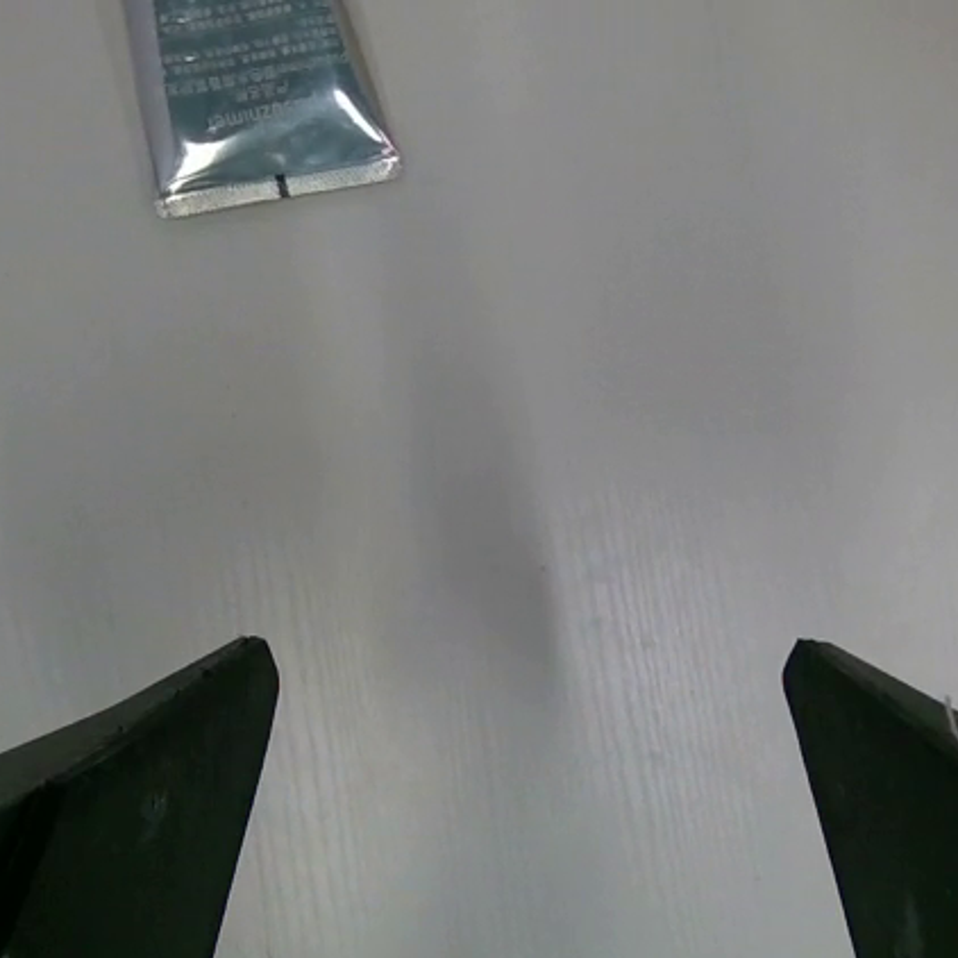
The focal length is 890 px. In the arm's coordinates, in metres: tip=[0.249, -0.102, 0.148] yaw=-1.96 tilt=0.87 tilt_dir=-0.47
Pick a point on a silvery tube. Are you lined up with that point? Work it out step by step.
Silvery tube: at (257, 96)
Where the gripper would land, going straight down: (499, 611)
Offset right in the picture: about -0.076 m
Offset up in the picture: about 0.156 m
Picture right, in the arm's axes = (cos(yaw), sin(yaw)) = (cos(-1.96), sin(-1.96)) = (-0.379, -0.925)
Picture up, in the arm's axes = (-sin(yaw), cos(yaw)) = (0.925, -0.379)
Move = offset right * picture right + offset up * picture up = -0.076 * (-0.379, -0.925) + 0.156 * (0.925, -0.379) = (0.173, 0.011) m
Goal = tip + move = (0.249, -0.102) + (0.173, 0.011) = (0.422, -0.091) m
Distance to move = sqrt(0.173^2 + 0.011^2) = 0.173 m
Lined up (within 0.02 m)? 0.173 >= 0.02, so no
